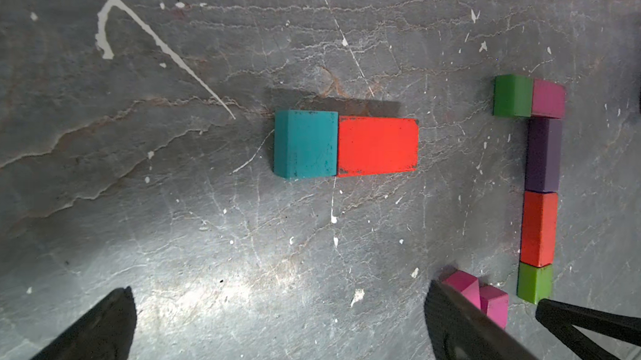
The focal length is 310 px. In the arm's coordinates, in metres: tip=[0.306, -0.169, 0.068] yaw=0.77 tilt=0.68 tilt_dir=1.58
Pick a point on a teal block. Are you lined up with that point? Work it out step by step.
Teal block: pixel (304, 142)
Where the gripper would land if it went straight down: (224, 250)
Error right in the image ≈ 0.033 m
Error up in the image ≈ 0.047 m
Image right, in the arm's axes = (cos(yaw), sin(yaw)) = (cos(0.77), sin(0.77)) = (0.718, 0.696)
Image up, in the arm's axes = (-sin(yaw), cos(yaw)) = (-0.696, 0.718)
Move = error right × image right + error up × image up = 0.033 × (0.718, 0.696) + 0.047 × (-0.696, 0.718) = (-0.009, 0.057) m
Goal = tip + move = (0.306, -0.169) + (-0.009, 0.057) = (0.297, -0.112) m
Length of the move = √((-0.009)² + 0.057²) = 0.058 m
Lined up (within 0.02 m)? 0.058 ≥ 0.02, so no
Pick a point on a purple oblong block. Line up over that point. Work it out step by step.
Purple oblong block: pixel (544, 129)
Where the gripper would land if it went straight down: (224, 250)
Error right in the image ≈ 0.282 m
Error up in the image ≈ 0.055 m
Image right, in the arm's axes = (cos(yaw), sin(yaw)) = (cos(0.77), sin(0.77)) = (0.718, 0.696)
Image up, in the arm's axes = (-sin(yaw), cos(yaw)) = (-0.696, 0.718)
Move = error right × image right + error up × image up = 0.282 × (0.718, 0.696) + 0.055 × (-0.696, 0.718) = (0.164, 0.236) m
Goal = tip + move = (0.306, -0.169) + (0.164, 0.236) = (0.470, 0.067) m
Length of the move = √(0.164² + 0.236²) = 0.287 m
Already lined up (within 0.02 m)? 0.287 ≥ 0.02, so no
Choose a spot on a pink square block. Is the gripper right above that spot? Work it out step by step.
Pink square block: pixel (550, 93)
Where the gripper would land if it went straight down: (224, 250)
Error right in the image ≈ 0.282 m
Error up in the image ≈ 0.084 m
Image right, in the arm's axes = (cos(yaw), sin(yaw)) = (cos(0.77), sin(0.77)) = (0.718, 0.696)
Image up, in the arm's axes = (-sin(yaw), cos(yaw)) = (-0.696, 0.718)
Move = error right × image right + error up × image up = 0.282 × (0.718, 0.696) + 0.084 × (-0.696, 0.718) = (0.144, 0.257) m
Goal = tip + move = (0.306, -0.169) + (0.144, 0.257) = (0.450, 0.088) m
Length of the move = √(0.144² + 0.257²) = 0.295 m
Lined up (within 0.02 m)? 0.295 ≥ 0.02, so no
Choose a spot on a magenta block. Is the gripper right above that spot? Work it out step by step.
Magenta block: pixel (468, 282)
Where the gripper would land if it went straight down: (224, 250)
Error right in the image ≈ 0.178 m
Error up in the image ≈ -0.048 m
Image right, in the arm's axes = (cos(yaw), sin(yaw)) = (cos(0.77), sin(0.77)) = (0.718, 0.696)
Image up, in the arm's axes = (-sin(yaw), cos(yaw)) = (-0.696, 0.718)
Move = error right × image right + error up × image up = 0.178 × (0.718, 0.696) + (-0.048) × (-0.696, 0.718) = (0.161, 0.089) m
Goal = tip + move = (0.306, -0.169) + (0.161, 0.089) = (0.467, -0.080) m
Length of the move = √(0.161² + 0.089²) = 0.184 m
Lined up (within 0.02 m)? 0.184 ≥ 0.02, so no
